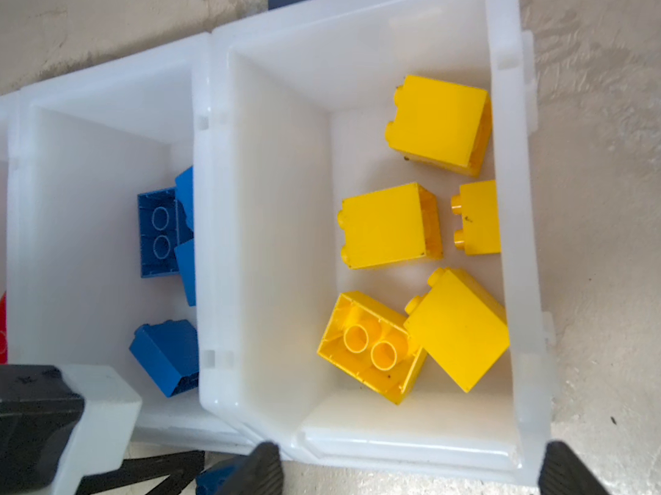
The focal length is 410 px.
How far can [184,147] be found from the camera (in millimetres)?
293

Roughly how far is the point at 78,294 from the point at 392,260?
169 mm

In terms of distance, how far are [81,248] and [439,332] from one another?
0.194 metres

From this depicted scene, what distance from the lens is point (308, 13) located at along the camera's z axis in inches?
6.12

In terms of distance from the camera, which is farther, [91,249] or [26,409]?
[91,249]

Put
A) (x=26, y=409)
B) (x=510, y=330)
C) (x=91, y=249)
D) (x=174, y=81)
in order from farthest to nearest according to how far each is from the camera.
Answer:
(x=91, y=249), (x=174, y=81), (x=26, y=409), (x=510, y=330)

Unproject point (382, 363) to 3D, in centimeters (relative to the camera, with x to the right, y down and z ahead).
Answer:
(2.6, 5.2, 19.7)

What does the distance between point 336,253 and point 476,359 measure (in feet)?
0.324

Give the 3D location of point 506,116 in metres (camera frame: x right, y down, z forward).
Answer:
(0.055, -0.038, 0.119)

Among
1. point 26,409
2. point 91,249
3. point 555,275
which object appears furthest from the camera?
point 91,249

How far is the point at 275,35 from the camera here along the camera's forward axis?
0.164 m

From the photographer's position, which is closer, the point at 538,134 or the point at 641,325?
the point at 641,325

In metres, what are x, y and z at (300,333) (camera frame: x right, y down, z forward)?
(-0.012, 0.038, 0.203)

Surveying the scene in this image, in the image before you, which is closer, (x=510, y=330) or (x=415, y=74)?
(x=510, y=330)

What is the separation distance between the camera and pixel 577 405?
6.82 inches

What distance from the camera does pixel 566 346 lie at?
0.176 metres

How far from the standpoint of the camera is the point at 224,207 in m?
0.175

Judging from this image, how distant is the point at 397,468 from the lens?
6.99 inches

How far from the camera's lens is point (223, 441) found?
22.5 centimetres

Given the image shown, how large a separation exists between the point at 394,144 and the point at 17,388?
0.160 m

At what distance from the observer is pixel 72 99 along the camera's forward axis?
0.226 meters

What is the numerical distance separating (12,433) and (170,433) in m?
0.092

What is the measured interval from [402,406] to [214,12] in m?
0.262
